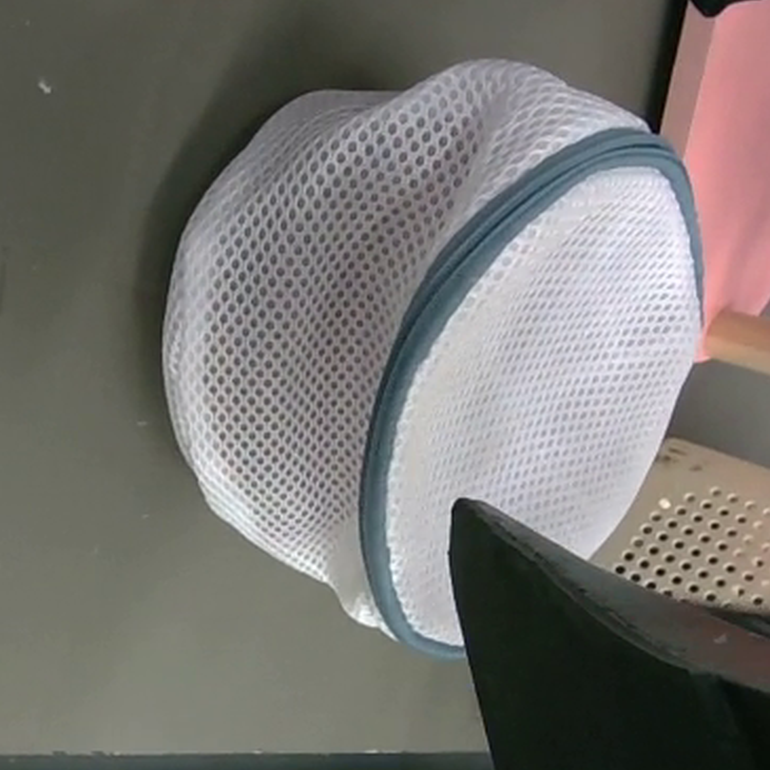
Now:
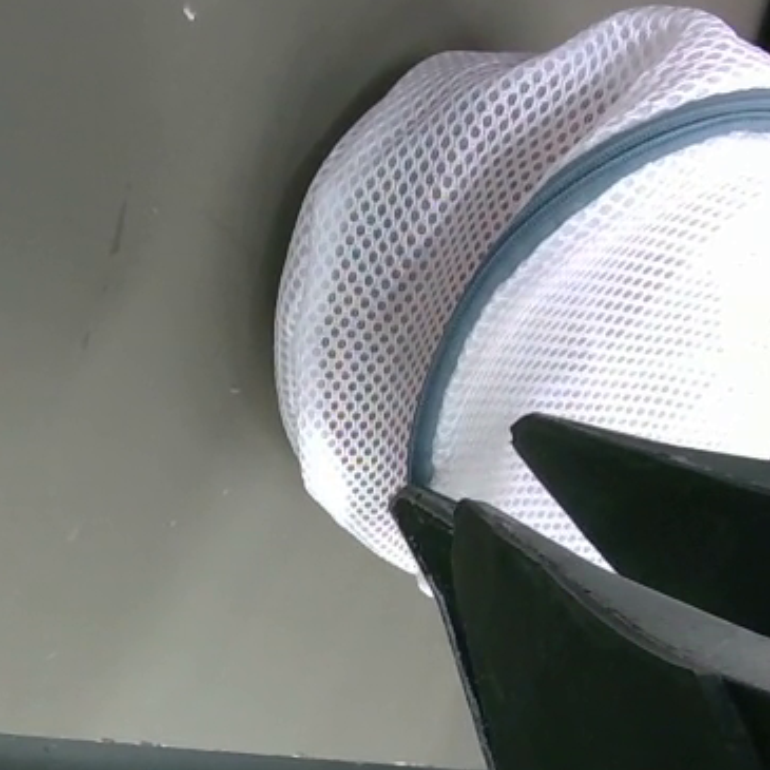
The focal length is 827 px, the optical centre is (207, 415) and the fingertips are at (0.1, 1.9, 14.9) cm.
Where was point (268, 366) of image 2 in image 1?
[161, 401]
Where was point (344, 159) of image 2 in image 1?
[211, 206]
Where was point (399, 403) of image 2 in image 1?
[286, 432]
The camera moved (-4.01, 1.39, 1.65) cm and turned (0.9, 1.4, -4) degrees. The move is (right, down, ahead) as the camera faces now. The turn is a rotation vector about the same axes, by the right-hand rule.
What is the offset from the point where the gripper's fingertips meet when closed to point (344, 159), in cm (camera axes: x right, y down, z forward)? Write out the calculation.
Match in image 1: (211, 206)
Lens distortion: small
Corrected for the turn = (211, 206) rotated by (-0.9, -1.4, 4) degrees = (205, 220)
Disparity in x = 205 - 344 = -139 px
Pixels from centre = 205 - 207 = -2 px
Depth = (focal length · move right - pixels from centre · move ahead) / disparity = (827 · (-4.01) - (-2) · 1.65) / (-139) = (-3316.27 - (-3.3)) / (-139) = -3312.97 / (-139) = 23.8 cm
Right of the camera = (x - centre x) · depth / focal length = (344 - 207) · 23.8 / 827 = 3.9 cm
Down from the camera = (y - centre y) · depth / focal length = (159 - 415) · 23.8 / 827 = -7.4 cm
From the fingertips = (right, down, depth) - fingertips = (3.9, -7.4, 23.8) - (0.1, 1.9, 14.9) = (3.8, -9.3, 8.9) cm
If I closed now, would that point be between the fingertips? no
